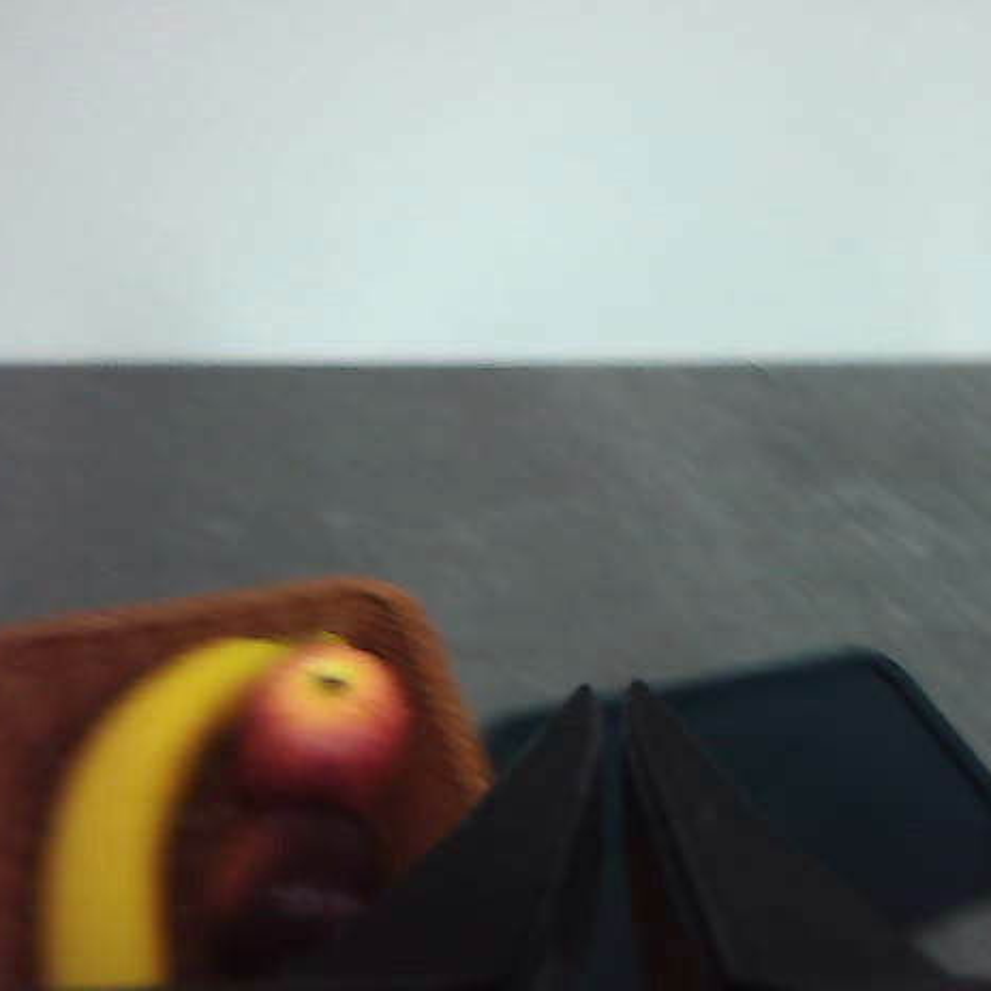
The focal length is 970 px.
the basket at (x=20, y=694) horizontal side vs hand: left
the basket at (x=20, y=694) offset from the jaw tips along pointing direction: 9.6 in
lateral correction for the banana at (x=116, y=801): left
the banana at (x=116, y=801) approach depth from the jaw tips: 7.7 in
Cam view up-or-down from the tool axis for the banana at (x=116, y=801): down
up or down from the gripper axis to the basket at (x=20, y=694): down
